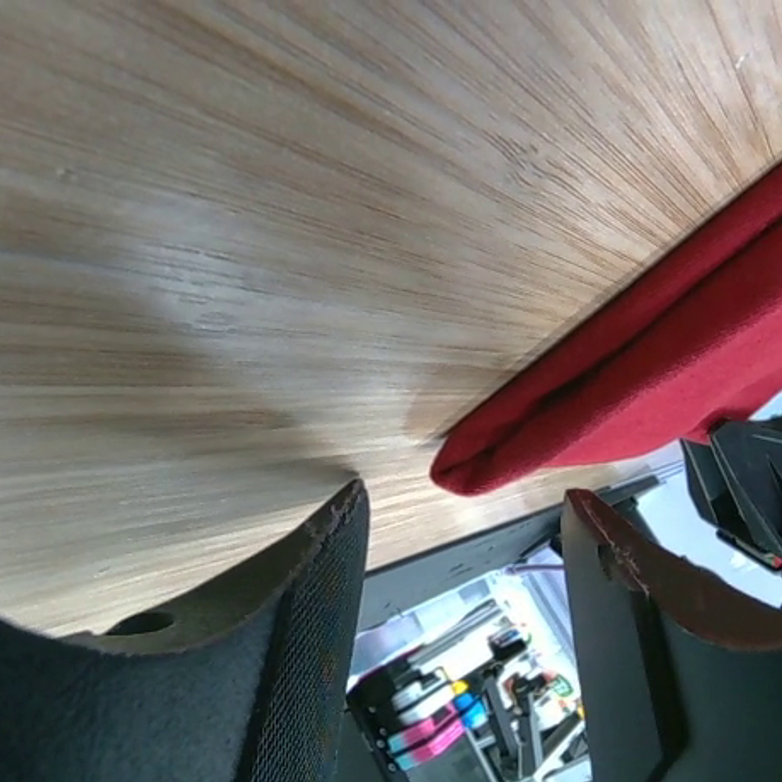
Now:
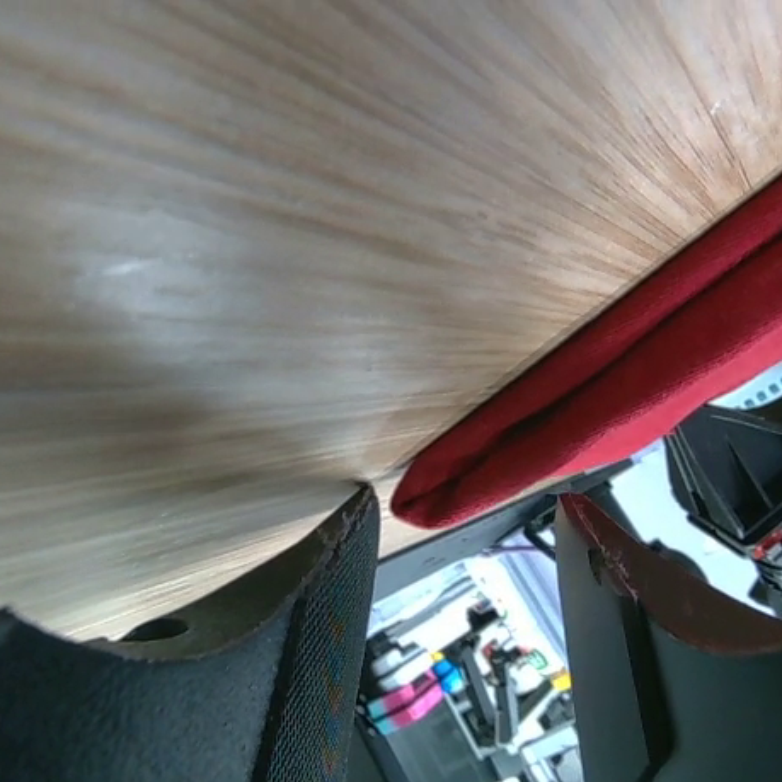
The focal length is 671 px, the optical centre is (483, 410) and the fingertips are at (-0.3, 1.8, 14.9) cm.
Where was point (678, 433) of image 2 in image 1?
[716, 447]
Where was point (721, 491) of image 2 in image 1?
[764, 512]
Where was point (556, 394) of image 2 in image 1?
[590, 362]
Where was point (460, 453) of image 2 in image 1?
[499, 421]
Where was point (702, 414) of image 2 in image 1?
[743, 433]
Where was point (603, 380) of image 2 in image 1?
[636, 347]
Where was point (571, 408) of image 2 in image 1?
[605, 374]
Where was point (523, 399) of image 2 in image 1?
[560, 366]
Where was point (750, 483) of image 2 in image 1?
out of view
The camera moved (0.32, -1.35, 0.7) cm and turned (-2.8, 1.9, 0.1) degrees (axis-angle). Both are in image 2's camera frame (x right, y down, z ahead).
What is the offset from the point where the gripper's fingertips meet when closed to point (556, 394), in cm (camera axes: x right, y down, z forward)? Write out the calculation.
Same point in image 1: (590, 362)
Lens distortion: small
With the camera's turn undone = (590, 362) rotated by (2.8, -1.9, -0.1) degrees = (568, 329)
Disparity in y = 329 - 394 = -65 px
Pixels from centre = 329 - 410 = -81 px
Depth = (focal length * move down - pixels from centre * move ahead) / disparity = (671 * (-1.35) - (-81) * 0.7) / (-65) = (-905.85 - (-56.7)) / (-65) = -849.15 / (-65) = 13.1 cm
Right of the camera = (x - centre x) * depth / focal length = (556 - 483) * 13.1 / 671 = 1.4 cm
Down from the camera = (y - centre y) * depth / focal length = (394 - 410) * 13.1 / 671 = -0.3 cm
From the fingertips = (right, down, depth) - fingertips = (1.4, -0.3, 13.1) - (-0.3, 1.8, 14.9) = (1.7, -2.1, -1.8) cm
Between the fingers? no
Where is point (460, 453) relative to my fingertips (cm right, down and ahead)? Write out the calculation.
Same point in image 1: (499, 421)
Lens distortion: small
With the camera's turn undone = (499, 421) rotated by (2.8, -1.9, -0.1) degrees = (477, 388)
Disparity in y = 388 - 453 = -65 px
Pixels from centre = 388 - 410 = -22 px
Depth = (focal length * move down - pixels from centre * move ahead) / disparity = (671 * (-1.35) - (-22) * 0.7) / (-65) = (-905.85 - (-15.4)) / (-65) = -890.45 / (-65) = 13.7 cm
Right of the camera = (x - centre x) * depth / focal length = (460 - 483) * 13.7 / 671 = -0.5 cm
Down from the camera = (y - centre y) * depth / focal length = (453 - 410) * 13.7 / 671 = 0.9 cm
From the fingertips = (right, down, depth) - fingertips = (-0.5, 0.9, 13.7) - (-0.3, 1.8, 14.9) = (-0.2, -0.9, -1.2) cm
Between the fingers? maybe
